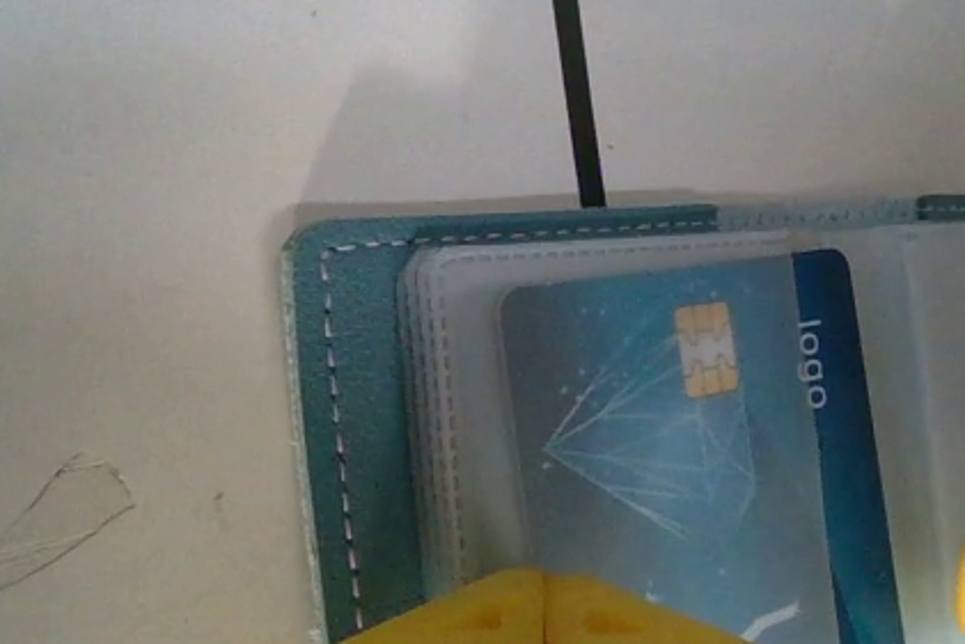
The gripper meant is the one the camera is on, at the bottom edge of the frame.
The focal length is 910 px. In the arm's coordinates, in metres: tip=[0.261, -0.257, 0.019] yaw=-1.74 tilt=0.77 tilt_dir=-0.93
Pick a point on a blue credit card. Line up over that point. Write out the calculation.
Blue credit card: at (675, 470)
Where the gripper would land: (478, 597)
Offset right in the image ≈ 0.021 m
Offset up in the image ≈ 0.014 m
Image right, in the arm's axes = (cos(yaw), sin(yaw)) = (cos(-1.74), sin(-1.74)) = (-0.168, -0.986)
Image up, in the arm's axes = (-sin(yaw), cos(yaw)) = (0.986, -0.168)
Move = offset right · image right + offset up · image up = 0.021 · (-0.168, -0.986) + 0.014 · (0.986, -0.168) = (0.010, -0.023) m
Target = tip + move = (0.261, -0.257) + (0.010, -0.023) = (0.271, -0.280) m
Distance to move = √(0.010² + (-0.023)²) = 0.025 m
Lined up before the move (within 0.02 m)? 0.025 ≥ 0.02, so no
